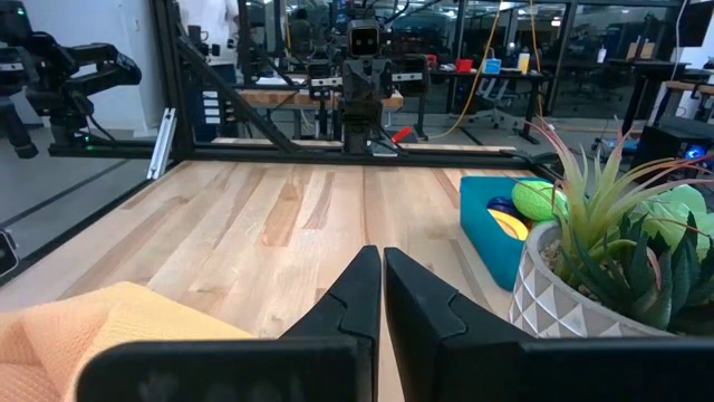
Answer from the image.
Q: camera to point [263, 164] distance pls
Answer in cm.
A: 76.4cm
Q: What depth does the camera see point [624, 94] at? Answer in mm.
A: 4137mm
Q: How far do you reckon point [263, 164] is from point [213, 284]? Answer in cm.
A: 41.6cm
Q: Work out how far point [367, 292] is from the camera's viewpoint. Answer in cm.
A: 7.5cm
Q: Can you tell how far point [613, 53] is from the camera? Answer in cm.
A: 399.5cm
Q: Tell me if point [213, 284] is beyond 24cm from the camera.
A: yes
